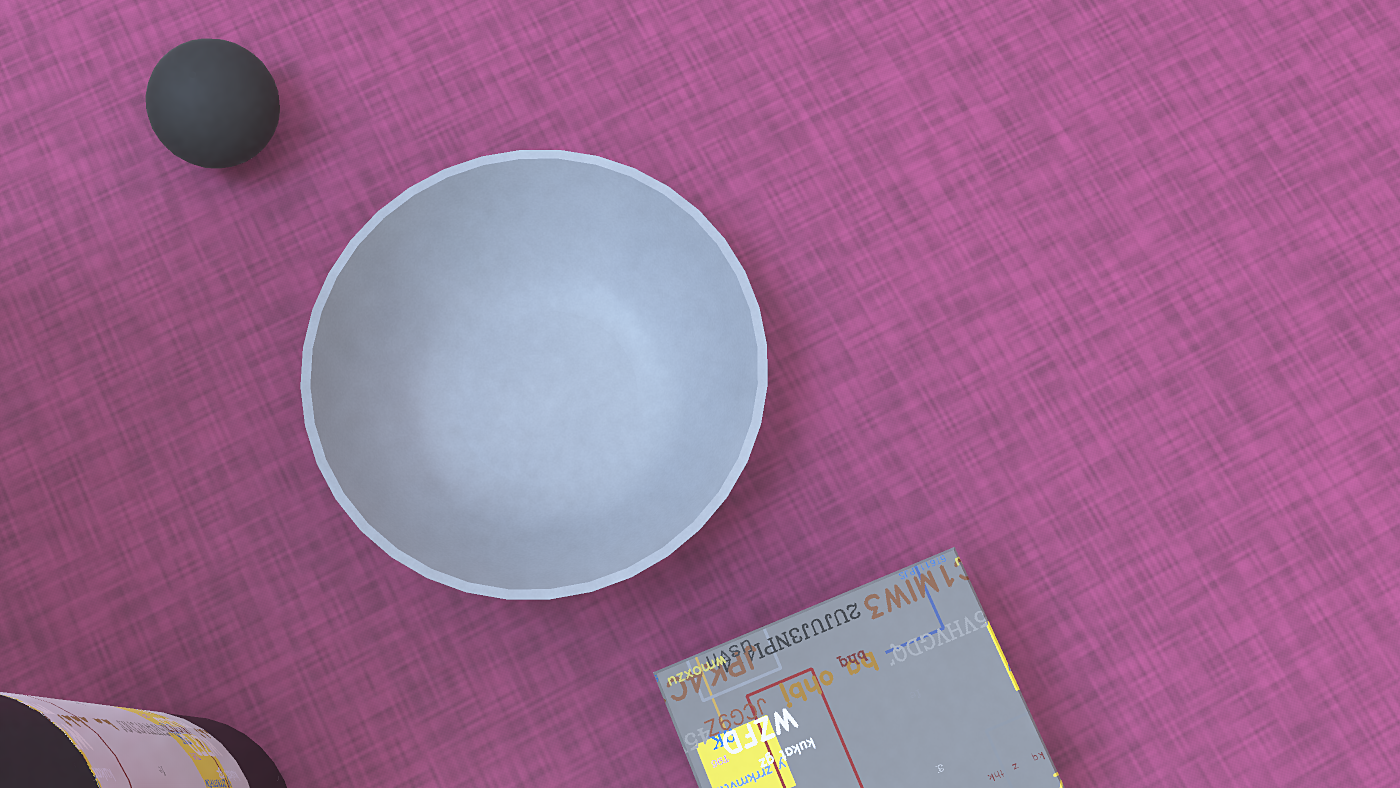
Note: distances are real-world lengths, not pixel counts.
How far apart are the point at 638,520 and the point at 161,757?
159 mm

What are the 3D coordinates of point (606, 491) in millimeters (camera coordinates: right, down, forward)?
(-30, 32, 486)

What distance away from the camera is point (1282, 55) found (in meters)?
0.530

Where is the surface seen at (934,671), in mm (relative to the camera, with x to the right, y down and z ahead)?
(66, 78, 421)

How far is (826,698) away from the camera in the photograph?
1.374 ft

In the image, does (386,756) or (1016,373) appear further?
(1016,373)

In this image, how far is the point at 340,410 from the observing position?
46.7 cm

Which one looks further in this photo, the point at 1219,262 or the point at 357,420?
the point at 1219,262

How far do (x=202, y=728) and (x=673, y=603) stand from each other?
0.481ft

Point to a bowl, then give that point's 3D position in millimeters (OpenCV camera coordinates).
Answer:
[534, 374], at (-55, -6, 497)

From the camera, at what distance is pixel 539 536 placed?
475mm

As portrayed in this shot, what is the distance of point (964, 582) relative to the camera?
0.427m

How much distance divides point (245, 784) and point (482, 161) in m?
0.200

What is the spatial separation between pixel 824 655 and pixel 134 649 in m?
0.223

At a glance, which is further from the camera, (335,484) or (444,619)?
(444,619)

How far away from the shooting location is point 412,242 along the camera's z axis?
482 millimetres

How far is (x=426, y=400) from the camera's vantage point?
0.493m

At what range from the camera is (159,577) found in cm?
48.5
